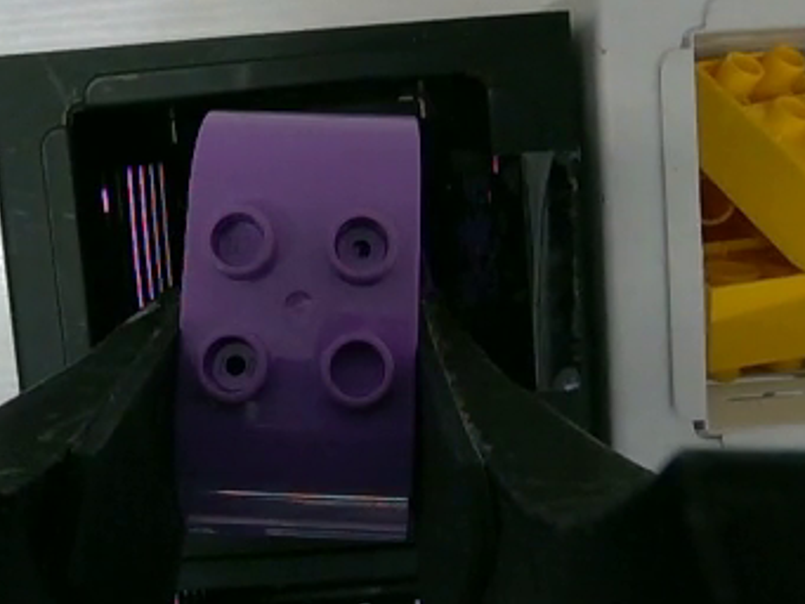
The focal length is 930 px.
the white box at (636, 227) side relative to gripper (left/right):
Right.
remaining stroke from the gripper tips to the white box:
0.025 m.
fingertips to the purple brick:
0.024 m.
